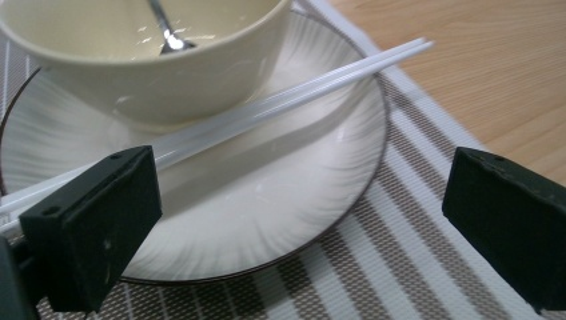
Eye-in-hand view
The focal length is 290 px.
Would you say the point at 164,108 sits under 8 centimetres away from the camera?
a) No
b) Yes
a
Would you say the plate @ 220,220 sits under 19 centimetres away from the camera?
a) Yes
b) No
a
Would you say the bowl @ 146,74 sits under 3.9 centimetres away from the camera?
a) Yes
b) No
b
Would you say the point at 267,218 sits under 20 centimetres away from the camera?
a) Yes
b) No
a
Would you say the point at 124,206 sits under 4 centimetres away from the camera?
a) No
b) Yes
a
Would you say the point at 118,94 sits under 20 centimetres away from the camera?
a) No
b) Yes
b
